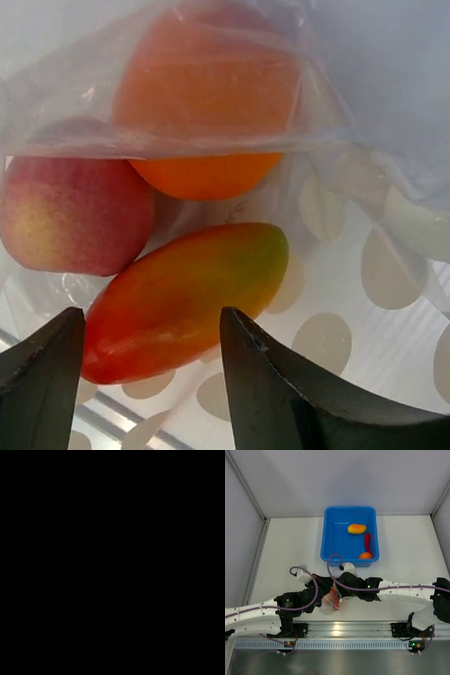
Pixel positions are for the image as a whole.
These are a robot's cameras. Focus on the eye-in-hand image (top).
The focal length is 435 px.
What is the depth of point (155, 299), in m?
0.167
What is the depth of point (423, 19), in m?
0.177
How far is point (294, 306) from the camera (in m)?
0.218
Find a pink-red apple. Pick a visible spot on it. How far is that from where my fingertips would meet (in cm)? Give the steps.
Where the fingertips would meet: at (151, 315), depth ≈ 14.9 cm
Pink-red apple: at (75, 214), depth ≈ 17.7 cm
Forward = object depth − fingertip depth = 17.7 − 14.9 = 2.8 cm
Right of the fingertips ≈ -3.2 cm
Down from the fingertips ≈ -3.7 cm
Straight-line distance = √(forward² + right² + down²) = √(2.8² + (-3.2)² + (-3.7)²) = 5.6 cm
